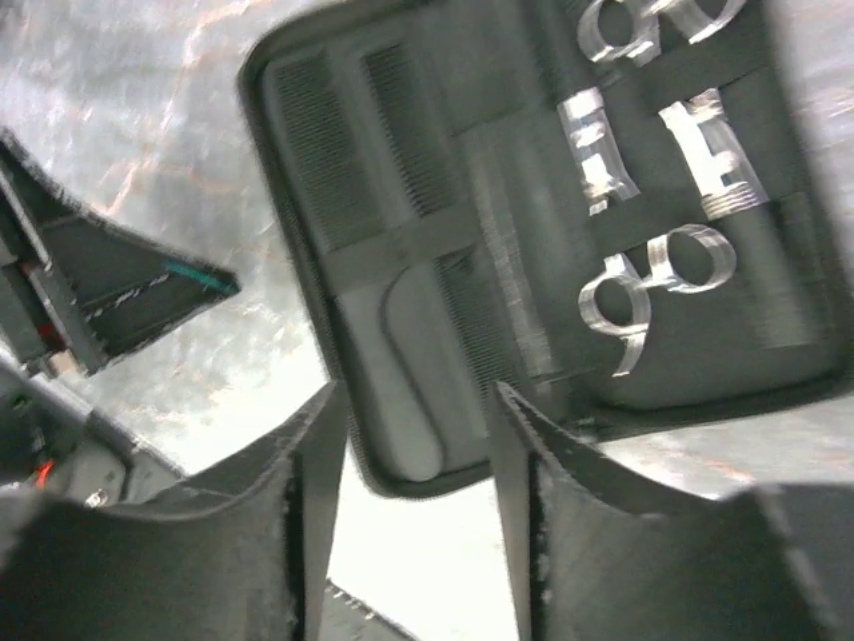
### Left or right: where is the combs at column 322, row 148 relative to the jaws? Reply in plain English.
Relative to the gripper, the combs at column 322, row 148 is on the left.

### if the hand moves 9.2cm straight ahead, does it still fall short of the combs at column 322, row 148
yep

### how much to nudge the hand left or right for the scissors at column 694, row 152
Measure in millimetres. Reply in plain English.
Taken left-right from the claw, the scissors at column 694, row 152 is located 110mm right.

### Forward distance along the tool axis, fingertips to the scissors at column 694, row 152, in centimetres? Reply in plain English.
The remaining forward travel before the fingers are even with the scissors at column 694, row 152 is 10.3cm.

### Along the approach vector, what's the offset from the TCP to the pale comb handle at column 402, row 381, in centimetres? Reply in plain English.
The axial distance from the jaws to the pale comb handle at column 402, row 381 is 7.0cm.

